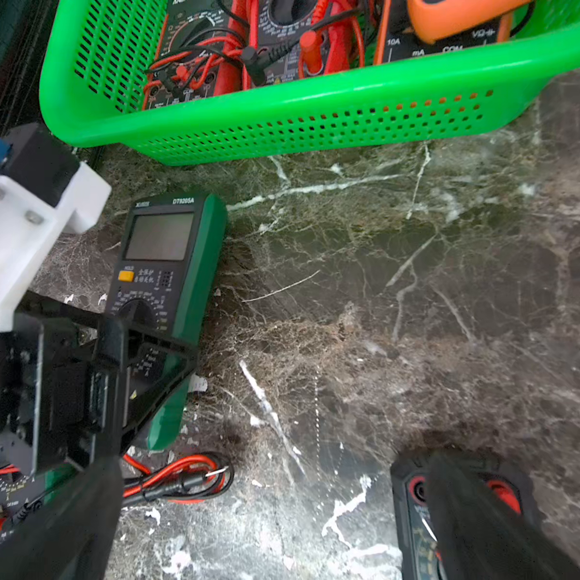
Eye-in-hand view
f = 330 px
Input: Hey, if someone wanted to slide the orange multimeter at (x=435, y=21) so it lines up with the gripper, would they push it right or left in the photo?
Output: left
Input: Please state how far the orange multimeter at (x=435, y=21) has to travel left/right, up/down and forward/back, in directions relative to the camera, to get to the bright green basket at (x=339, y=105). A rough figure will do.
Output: left by 5 cm; down by 4 cm; forward by 0 cm
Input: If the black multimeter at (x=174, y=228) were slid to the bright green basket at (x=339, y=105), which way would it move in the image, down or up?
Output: up
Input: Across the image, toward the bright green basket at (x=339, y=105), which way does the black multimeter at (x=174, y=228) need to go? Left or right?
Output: right
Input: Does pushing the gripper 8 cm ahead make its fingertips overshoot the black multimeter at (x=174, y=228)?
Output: nope
